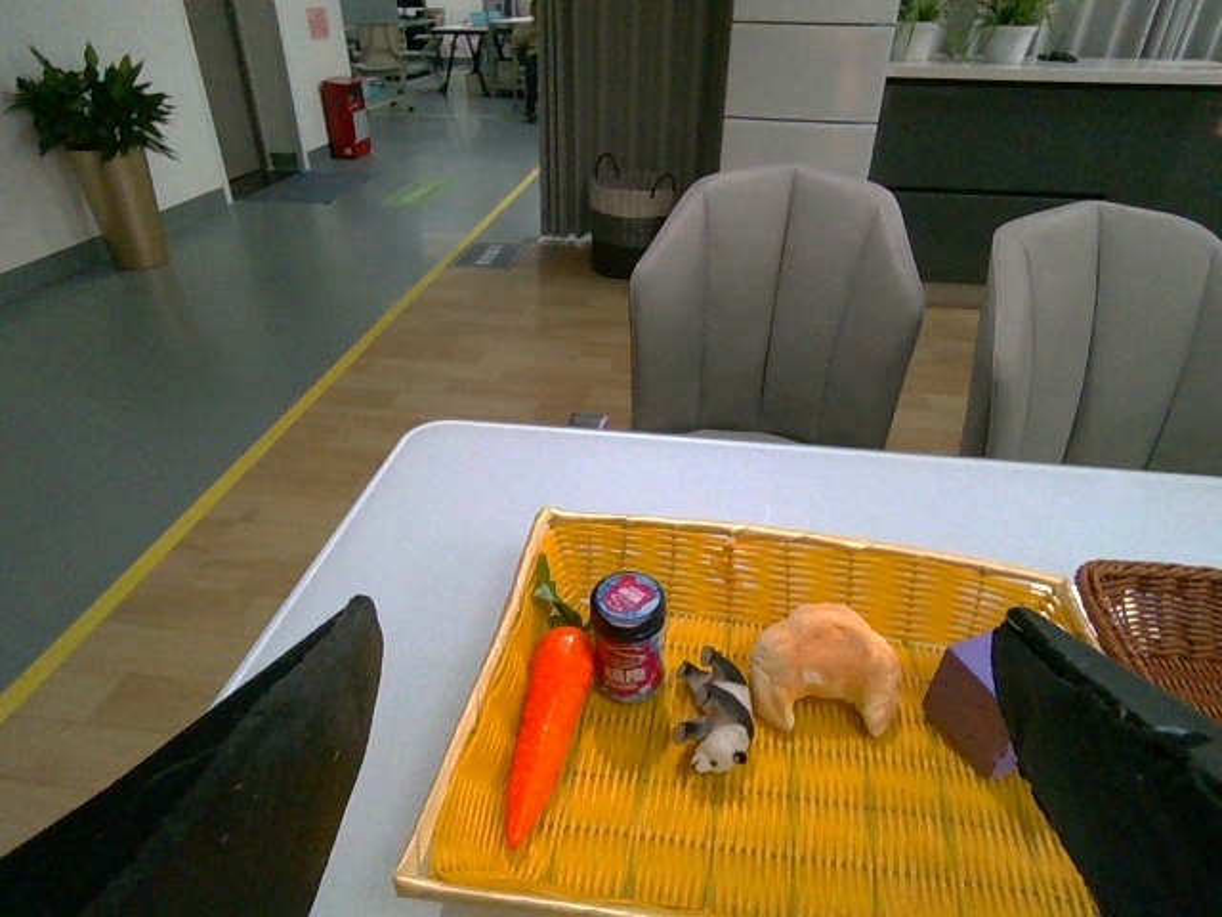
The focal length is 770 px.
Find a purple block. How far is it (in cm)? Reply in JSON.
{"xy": [959, 702], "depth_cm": 45.8}
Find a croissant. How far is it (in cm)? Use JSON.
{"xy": [825, 665], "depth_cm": 47.5}
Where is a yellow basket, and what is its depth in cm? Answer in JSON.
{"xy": [480, 841], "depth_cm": 39.6}
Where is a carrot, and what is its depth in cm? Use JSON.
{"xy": [548, 730], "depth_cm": 45.1}
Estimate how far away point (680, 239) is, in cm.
101.8
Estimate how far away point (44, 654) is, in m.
1.54
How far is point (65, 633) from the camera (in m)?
1.58
